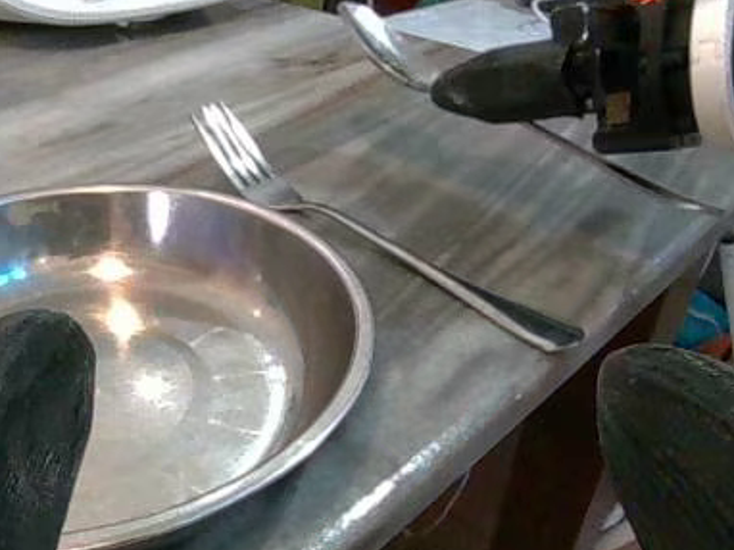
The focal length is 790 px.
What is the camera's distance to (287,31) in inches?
22.23

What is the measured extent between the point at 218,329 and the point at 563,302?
0.398 feet

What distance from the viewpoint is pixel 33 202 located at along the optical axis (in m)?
0.247

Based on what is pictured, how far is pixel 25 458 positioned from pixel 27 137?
1.106 feet

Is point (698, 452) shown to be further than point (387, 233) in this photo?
No

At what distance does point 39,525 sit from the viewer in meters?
0.079

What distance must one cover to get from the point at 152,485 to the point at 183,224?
0.312 ft

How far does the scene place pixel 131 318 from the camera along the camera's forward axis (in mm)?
241

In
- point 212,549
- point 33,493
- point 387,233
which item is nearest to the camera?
point 33,493

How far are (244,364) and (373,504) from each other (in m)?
0.060

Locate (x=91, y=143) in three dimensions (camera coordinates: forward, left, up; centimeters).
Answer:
(37.2, 13.3, 6.4)

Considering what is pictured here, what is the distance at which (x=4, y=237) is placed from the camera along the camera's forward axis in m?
0.240

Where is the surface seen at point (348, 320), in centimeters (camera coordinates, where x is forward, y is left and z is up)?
(22.0, 0.5, -1.3)

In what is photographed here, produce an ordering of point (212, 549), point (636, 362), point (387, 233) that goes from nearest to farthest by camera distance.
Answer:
1. point (636, 362)
2. point (212, 549)
3. point (387, 233)

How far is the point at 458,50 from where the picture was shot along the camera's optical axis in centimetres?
54.8

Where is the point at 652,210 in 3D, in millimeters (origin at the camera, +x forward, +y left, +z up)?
(350, -121, 27)

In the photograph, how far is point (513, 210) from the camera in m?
0.340

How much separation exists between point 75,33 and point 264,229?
353 mm

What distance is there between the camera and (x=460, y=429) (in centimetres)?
22.2

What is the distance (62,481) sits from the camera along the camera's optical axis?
0.088 metres

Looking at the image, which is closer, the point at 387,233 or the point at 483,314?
the point at 483,314

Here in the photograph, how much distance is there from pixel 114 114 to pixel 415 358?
24.3 cm

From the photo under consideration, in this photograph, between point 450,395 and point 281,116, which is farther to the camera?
point 281,116
